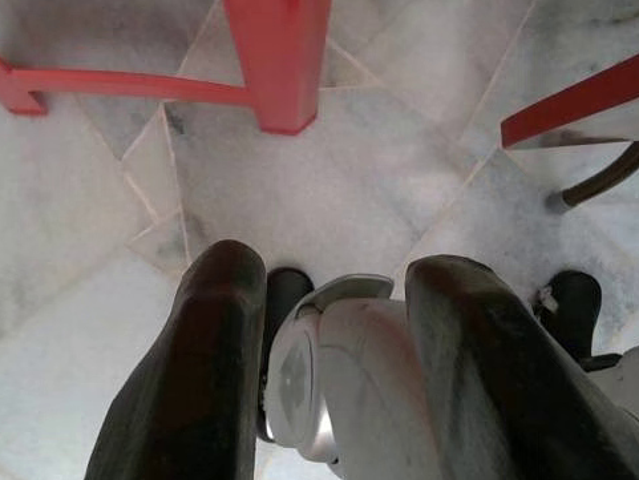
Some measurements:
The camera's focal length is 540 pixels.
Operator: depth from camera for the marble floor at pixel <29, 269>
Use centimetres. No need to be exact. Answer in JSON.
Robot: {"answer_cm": 59}
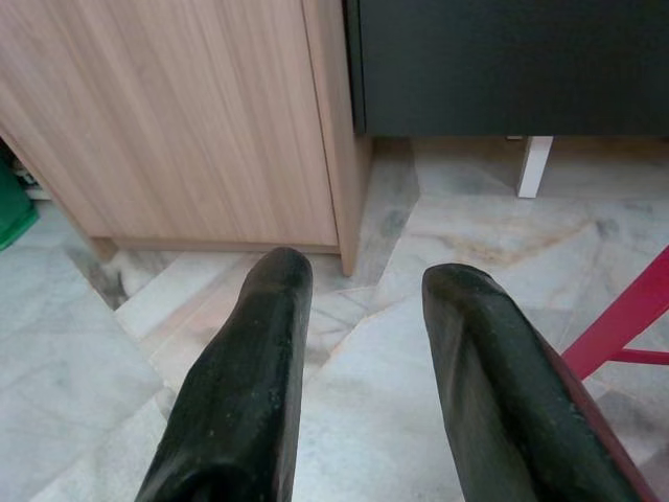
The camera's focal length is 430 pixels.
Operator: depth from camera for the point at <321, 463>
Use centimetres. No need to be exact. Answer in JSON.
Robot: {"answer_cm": 62}
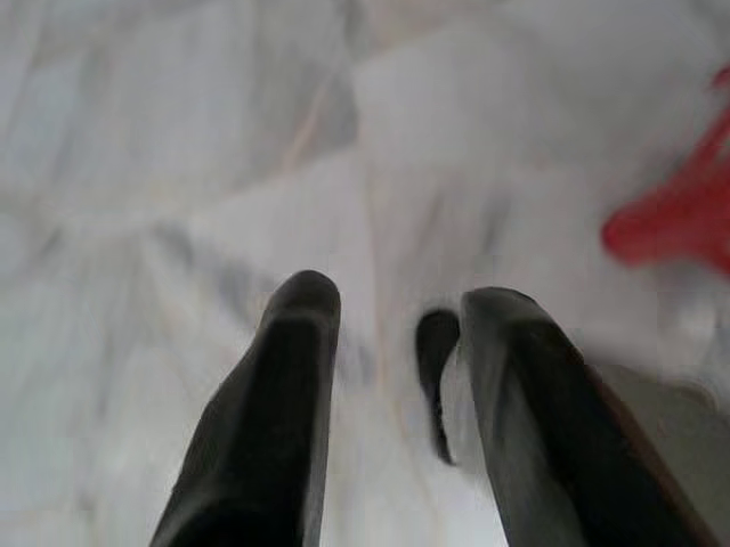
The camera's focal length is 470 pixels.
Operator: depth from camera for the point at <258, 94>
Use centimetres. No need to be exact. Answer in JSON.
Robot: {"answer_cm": 72}
